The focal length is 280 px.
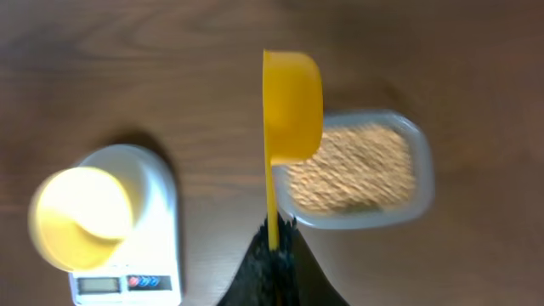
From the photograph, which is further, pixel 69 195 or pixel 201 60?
pixel 201 60

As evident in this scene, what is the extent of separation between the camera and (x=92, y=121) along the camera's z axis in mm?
409

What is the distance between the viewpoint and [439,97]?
1.194 ft

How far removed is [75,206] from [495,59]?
1.896 feet

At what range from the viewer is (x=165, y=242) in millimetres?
369

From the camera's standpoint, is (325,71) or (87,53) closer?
(325,71)

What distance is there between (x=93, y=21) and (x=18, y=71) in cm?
14.2

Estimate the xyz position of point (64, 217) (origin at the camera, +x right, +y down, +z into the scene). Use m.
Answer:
(-0.256, 0.082, 0.341)

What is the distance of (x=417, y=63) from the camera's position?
368 millimetres

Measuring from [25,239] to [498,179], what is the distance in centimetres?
67.5

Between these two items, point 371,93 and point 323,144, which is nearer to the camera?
point 323,144

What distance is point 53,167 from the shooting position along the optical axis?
0.41 m

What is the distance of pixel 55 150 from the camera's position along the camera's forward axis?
413mm

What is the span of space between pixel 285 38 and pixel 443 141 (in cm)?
25.4

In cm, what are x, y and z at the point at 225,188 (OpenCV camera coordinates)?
(-6.1, 5.1, 38.6)

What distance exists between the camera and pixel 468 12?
0.36 m

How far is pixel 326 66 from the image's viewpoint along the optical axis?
37.9cm

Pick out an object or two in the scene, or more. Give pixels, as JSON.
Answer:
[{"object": "yellow plastic scoop", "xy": [291, 101]}, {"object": "clear plastic tub", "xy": [425, 184]}]
